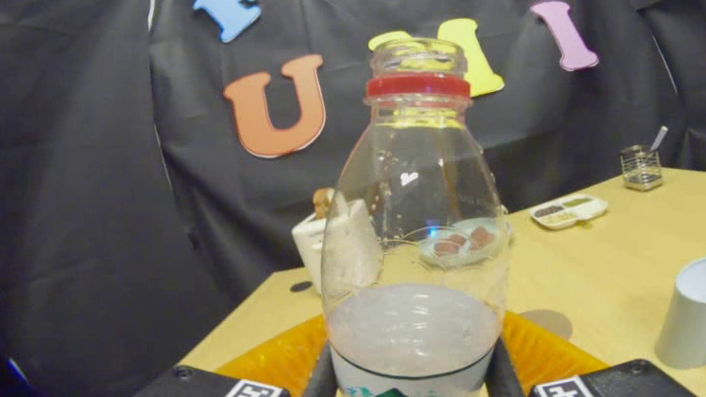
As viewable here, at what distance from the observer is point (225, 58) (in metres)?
0.914

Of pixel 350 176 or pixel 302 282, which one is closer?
pixel 350 176

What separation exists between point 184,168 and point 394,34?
792 mm

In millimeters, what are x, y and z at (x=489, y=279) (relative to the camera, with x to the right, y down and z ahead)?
(38, 28, 85)

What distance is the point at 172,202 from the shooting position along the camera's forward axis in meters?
0.898

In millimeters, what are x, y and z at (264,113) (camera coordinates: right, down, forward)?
(-269, -281, 901)

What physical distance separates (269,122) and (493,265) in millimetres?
905

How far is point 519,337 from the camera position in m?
0.099

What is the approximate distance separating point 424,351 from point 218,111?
3.326 ft

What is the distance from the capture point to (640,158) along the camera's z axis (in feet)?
1.675

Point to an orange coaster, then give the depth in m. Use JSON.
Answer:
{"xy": [548, 345], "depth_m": 0.089}

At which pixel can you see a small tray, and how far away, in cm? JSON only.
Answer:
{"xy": [568, 211], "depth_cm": 55.8}

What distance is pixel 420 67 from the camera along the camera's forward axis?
0.085 meters

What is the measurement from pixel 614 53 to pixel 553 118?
1.373 ft

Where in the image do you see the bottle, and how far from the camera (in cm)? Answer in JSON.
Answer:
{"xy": [415, 261], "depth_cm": 8.2}

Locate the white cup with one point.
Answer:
(704,310)

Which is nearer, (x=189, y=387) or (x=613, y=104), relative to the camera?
(x=189, y=387)

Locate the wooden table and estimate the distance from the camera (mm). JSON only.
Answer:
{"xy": [657, 241], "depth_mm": 316}

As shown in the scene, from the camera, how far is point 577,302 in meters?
0.291

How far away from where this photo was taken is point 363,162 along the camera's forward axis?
93mm

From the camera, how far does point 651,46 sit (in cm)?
65.5

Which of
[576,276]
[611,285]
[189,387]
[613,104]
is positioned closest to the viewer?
[189,387]
